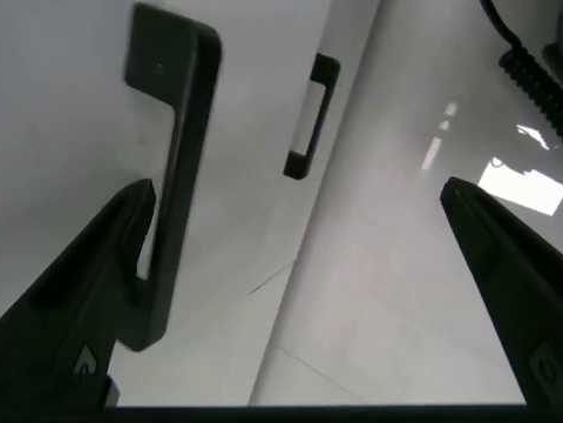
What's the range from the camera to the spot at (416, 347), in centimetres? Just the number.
49.1
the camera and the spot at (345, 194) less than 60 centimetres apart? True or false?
true
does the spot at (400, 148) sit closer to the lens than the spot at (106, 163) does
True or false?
false
